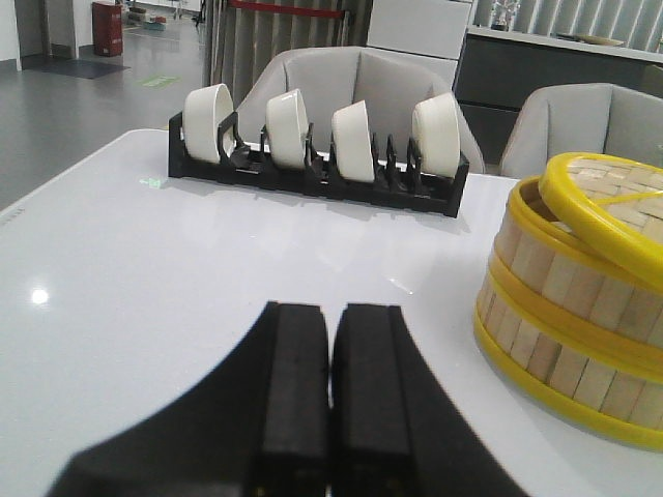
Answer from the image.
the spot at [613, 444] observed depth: 0.355 metres.
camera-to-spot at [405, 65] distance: 1.026 metres.
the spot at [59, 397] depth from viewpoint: 0.326 metres.
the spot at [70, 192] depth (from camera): 0.610 metres.
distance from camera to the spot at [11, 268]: 0.447 metres.
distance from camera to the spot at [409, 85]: 1.013 metres.
